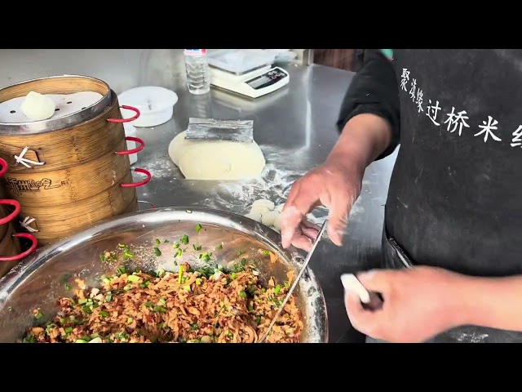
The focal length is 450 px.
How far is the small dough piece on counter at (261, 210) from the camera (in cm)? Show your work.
Edge pixels: (251, 207), (271, 210)
Actual size ≈ 6.3 cm
Apparent size = sqrt((271 - 251)^2 + (210 - 207)^2) = 20 px
Depth = focal length * actual size / apparent size = 450 * 6.3 / 20 = 141.8 cm
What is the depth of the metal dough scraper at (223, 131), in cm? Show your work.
Edge pixels: (186, 129), (253, 131)
Actual size ≈ 26.1 cm
Apparent size = sqrt((253 - 186)^2 + (131 - 129)^2) = 67 px
Depth = focal length * actual size / apparent size = 450 * 26.1 / 67 = 175.3 cm
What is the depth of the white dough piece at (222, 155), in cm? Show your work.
Edge pixels: (167, 151), (265, 165)
Actual size ≈ 35.5 cm
Apparent size = sqrt((265 - 167)^2 + (165 - 151)^2) = 99 px
Depth = focal length * actual size / apparent size = 450 * 35.5 / 99 = 161.4 cm
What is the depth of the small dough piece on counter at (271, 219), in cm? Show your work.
Edge pixels: (261, 217), (278, 217)
Actual size ≈ 5.2 cm
Apparent size = 278 - 261 = 17 px
Depth = focal length * actual size / apparent size = 450 * 5.2 / 17 = 137.6 cm
